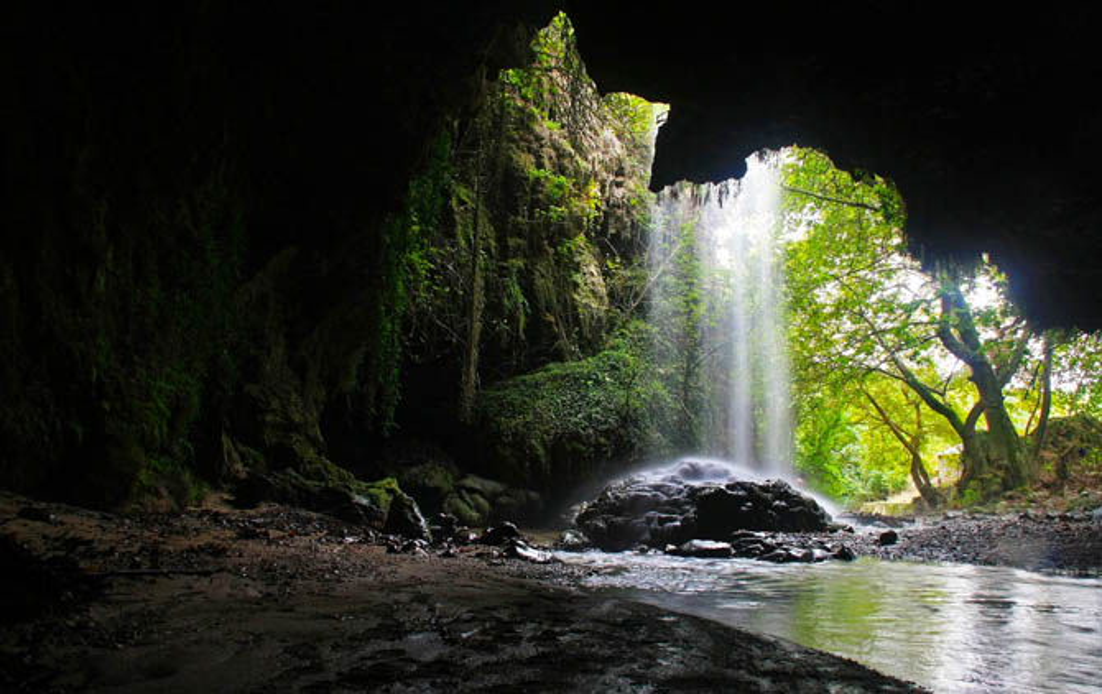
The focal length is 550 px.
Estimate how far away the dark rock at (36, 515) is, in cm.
343.6
